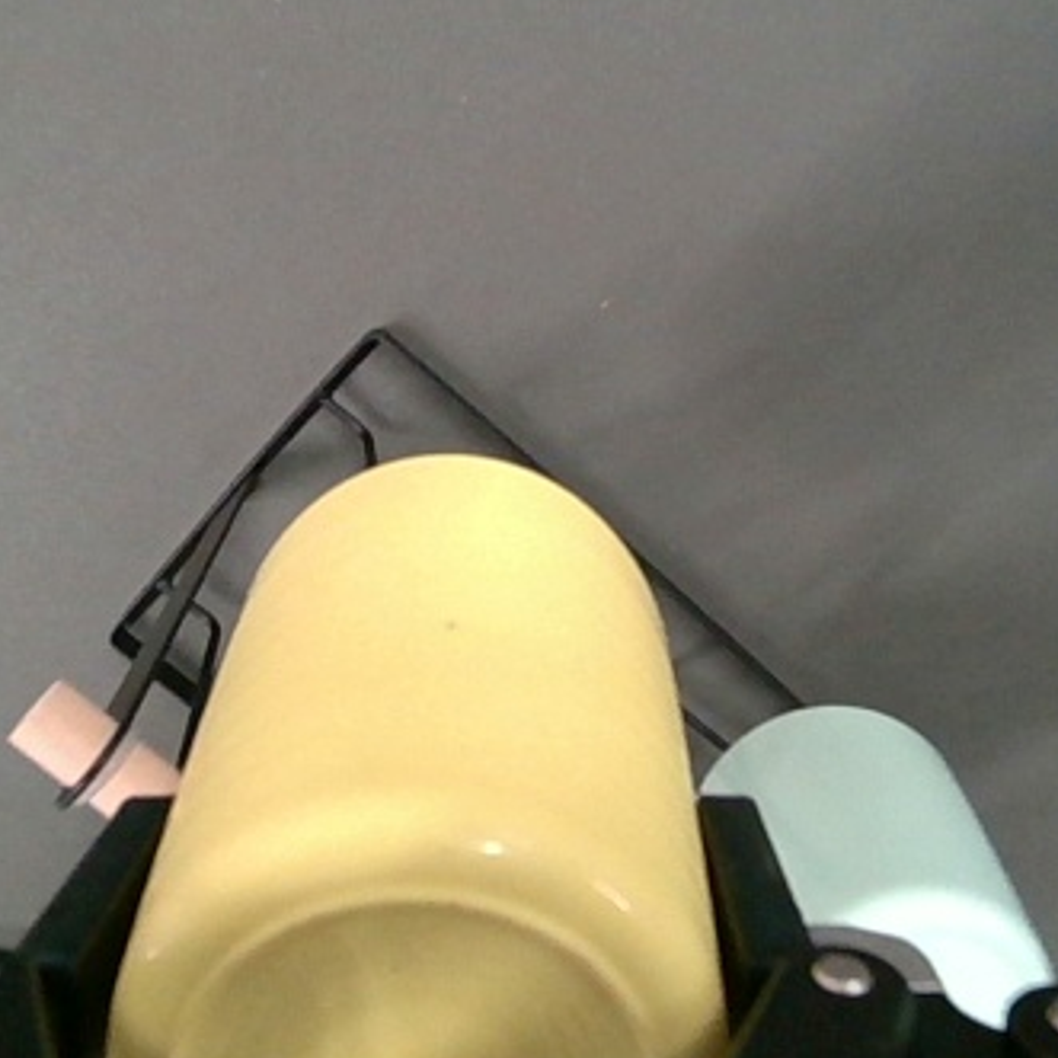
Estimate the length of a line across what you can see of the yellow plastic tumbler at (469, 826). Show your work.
Actual size ≈ 5.4 cm
Edge pixels: (171, 826), (695, 826)
Apparent size = 695 − 171 = 524 px
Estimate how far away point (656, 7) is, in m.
0.356
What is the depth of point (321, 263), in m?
0.369
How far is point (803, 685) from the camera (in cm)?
40.8
